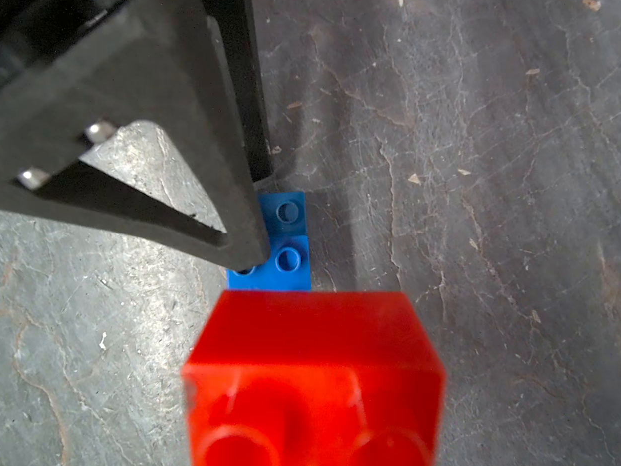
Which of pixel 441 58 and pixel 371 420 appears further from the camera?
pixel 441 58

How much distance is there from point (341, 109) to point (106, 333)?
0.15 metres

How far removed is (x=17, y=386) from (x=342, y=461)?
0.19m

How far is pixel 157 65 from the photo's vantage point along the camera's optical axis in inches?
2.31

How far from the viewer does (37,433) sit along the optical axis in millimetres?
166

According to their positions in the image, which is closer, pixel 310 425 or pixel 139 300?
pixel 310 425

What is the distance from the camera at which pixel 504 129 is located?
0.16 meters

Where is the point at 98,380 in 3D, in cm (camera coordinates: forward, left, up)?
(16.5, 10.6, -6.8)

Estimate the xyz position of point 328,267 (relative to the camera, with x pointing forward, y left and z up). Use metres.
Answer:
(0.164, -0.009, -0.016)

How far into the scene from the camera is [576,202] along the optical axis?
6.52 inches

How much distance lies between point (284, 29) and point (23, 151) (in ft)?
0.41

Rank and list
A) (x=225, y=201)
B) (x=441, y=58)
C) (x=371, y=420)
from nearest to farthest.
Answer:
(x=371, y=420), (x=225, y=201), (x=441, y=58)

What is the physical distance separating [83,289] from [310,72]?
0.15 meters

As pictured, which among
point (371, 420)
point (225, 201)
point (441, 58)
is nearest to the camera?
point (371, 420)

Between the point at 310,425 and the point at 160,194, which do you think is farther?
the point at 160,194

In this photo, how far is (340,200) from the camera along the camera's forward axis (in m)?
0.16

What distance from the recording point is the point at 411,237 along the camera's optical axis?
16.5cm

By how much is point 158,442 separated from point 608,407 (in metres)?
0.23

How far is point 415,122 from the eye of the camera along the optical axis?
161 mm

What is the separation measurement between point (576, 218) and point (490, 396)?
0.09 meters

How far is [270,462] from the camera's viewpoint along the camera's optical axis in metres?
0.05

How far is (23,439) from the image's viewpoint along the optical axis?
0.544 ft

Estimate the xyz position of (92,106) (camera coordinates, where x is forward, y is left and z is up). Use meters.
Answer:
(0.061, 0.040, 0.021)
